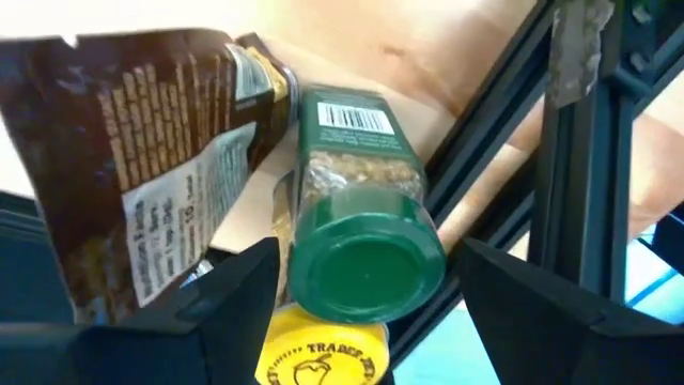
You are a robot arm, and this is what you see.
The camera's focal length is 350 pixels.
Operator: Going from the bottom of the image toward the top, which do you get to later: the dark packet at (x=134, y=135) or the yellow lid at (x=319, y=352)?
A. the dark packet
B. the yellow lid
Robot: A
Operator: If pixel size alone were used to judge real size, would that method overestimate or underestimate the yellow lid at (x=319, y=352) relative to the dark packet at (x=134, y=135)?
A. overestimate
B. underestimate
Robot: B
Operator: If you cut out the dark packet at (x=134, y=135) and the green-lidded jar at (x=369, y=258) and pasted them in a row reversing their left-to-right order, which would be leftmost, the green-lidded jar at (x=369, y=258) or the dark packet at (x=134, y=135)?
A. the green-lidded jar
B. the dark packet
Robot: A
Operator: Seen from the camera, does reaching the green-lidded jar at (x=369, y=258) from its right put the hand between the dark packet at (x=134, y=135) and the green-lidded jar at (x=369, y=258)?
A. no
B. yes
Robot: A
Operator: Applying a synthetic depth-of-field filter focused right near the lens, which would lose more detail, the yellow lid at (x=319, y=352) or the dark packet at (x=134, y=135)?
A. the yellow lid
B. the dark packet
Robot: A
